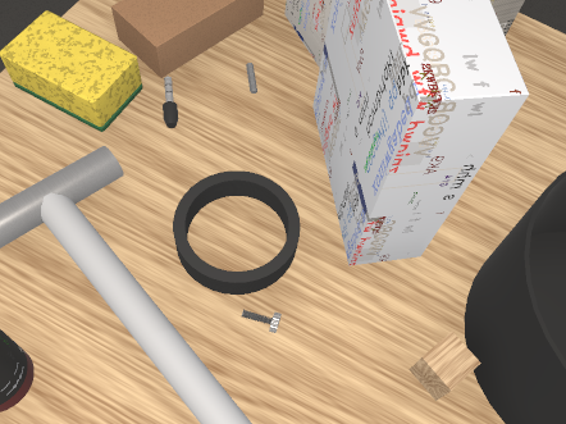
What's the camera's distance to the hammer at (131,305)?
[A] 21.3 cm
[B] 41.2 cm
[C] 11.0 cm
[D] 5.7 cm
[B] 41.2 cm
How much distance separates the camera from the sponge at (73,69)?
[A] 48.3 cm
[B] 13.2 cm
[C] 92.5 cm
[D] 25.3 cm
[A] 48.3 cm
Estimate how far from the lens the point at (509,402) is.
[A] 39.4 cm
[B] 24.7 cm
[A] 39.4 cm
Work out how far the block at (444,366) is from the camera's viewpoint.
[A] 39.6 cm
[B] 26.9 cm
[A] 39.6 cm
Guess how far the box at (409,85) is from the lens.
[A] 29.9 cm
[B] 14.8 cm
[A] 29.9 cm
Between the point at (419,26) and the point at (455,378), which is at greater depth?
[A] the point at (419,26)
[B] the point at (455,378)
[B] the point at (455,378)
